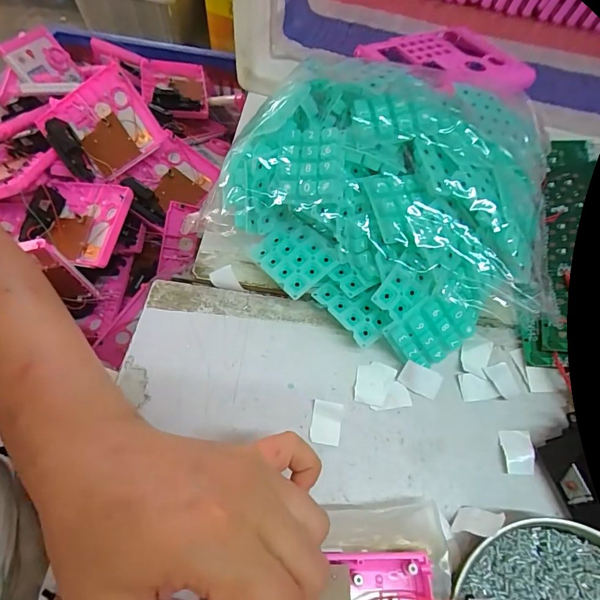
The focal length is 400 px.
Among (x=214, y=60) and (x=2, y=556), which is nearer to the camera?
(x=2, y=556)

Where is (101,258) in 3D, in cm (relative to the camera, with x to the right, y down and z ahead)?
(-29.1, -6.1, 58.5)

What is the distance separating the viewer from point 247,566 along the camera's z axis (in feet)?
0.48

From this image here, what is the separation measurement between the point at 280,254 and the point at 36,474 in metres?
0.20

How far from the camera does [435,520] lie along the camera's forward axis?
0.760ft

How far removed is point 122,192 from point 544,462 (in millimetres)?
612

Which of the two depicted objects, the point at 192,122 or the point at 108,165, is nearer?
the point at 108,165

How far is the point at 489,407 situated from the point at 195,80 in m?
0.91

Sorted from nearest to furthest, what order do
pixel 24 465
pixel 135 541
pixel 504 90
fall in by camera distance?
1. pixel 135 541
2. pixel 24 465
3. pixel 504 90

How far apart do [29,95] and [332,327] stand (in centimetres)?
80.2

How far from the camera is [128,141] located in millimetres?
641

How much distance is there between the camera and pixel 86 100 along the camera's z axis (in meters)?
0.63

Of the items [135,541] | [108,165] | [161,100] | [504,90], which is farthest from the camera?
[161,100]

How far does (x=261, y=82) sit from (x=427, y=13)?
0.960ft

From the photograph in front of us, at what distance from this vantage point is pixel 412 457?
0.887 feet

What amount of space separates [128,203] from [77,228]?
0.09 m

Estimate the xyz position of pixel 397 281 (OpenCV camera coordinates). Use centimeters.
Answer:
(7.0, -1.3, 28.7)

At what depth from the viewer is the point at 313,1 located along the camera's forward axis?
53.4 cm

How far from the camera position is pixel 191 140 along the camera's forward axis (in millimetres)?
805

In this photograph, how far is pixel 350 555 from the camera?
20.4 centimetres

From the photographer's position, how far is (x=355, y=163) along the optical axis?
0.30 meters

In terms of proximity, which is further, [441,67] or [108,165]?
[108,165]

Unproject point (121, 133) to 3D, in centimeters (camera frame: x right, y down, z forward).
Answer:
(-28.6, -26.6, 63.6)
